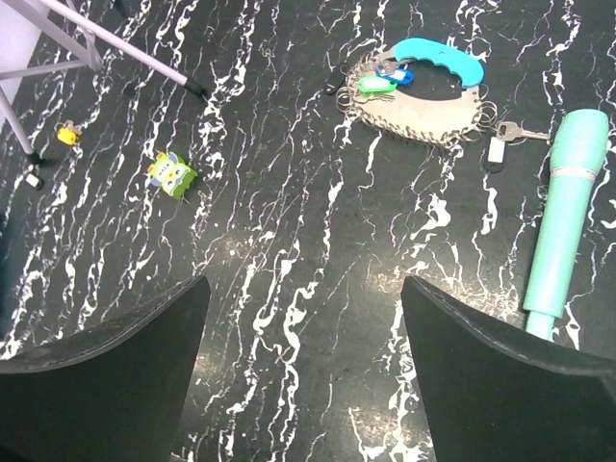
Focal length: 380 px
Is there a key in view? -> Yes, there is.
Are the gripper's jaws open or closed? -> The gripper's jaws are open.
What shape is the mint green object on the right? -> Long and tubular, with a wider end
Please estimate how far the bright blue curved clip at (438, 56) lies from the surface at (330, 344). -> around 14.4 in
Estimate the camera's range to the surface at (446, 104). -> around 17.6 in
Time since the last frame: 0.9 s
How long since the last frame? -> It has been 0.9 s since the last frame.
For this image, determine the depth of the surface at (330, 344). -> around 16.8 in
